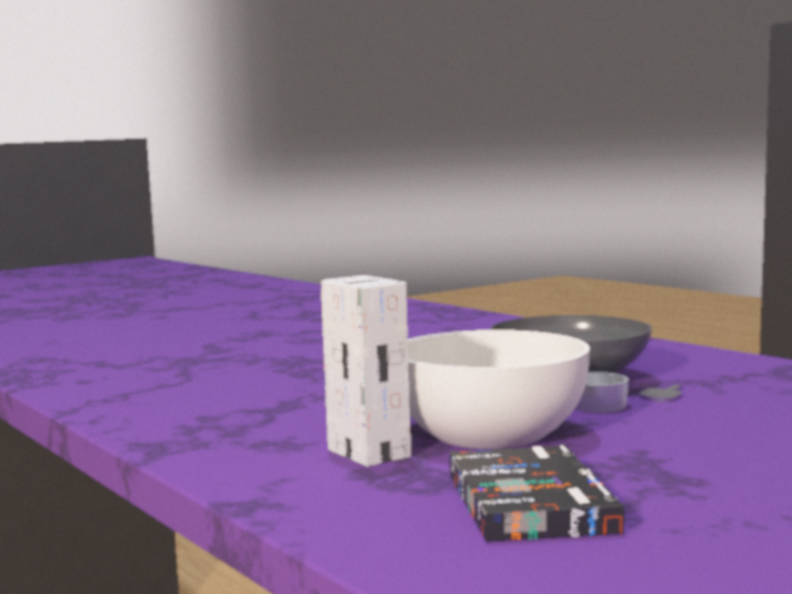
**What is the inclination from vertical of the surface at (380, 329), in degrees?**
0

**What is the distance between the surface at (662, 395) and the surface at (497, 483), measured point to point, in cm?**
27

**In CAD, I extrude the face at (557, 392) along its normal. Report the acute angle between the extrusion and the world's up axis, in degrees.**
80

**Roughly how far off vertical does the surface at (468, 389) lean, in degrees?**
5

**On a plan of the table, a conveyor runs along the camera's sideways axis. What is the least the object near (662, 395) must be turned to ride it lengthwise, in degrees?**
53

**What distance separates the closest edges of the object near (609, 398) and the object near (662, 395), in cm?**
2

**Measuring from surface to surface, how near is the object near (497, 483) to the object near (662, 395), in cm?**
18

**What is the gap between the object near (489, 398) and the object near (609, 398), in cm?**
3

